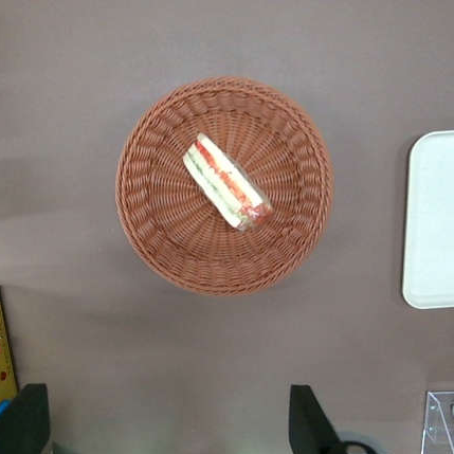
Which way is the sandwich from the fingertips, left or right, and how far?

4.3 centimeters right

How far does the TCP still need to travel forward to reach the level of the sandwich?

35.5 centimeters

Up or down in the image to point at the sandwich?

up

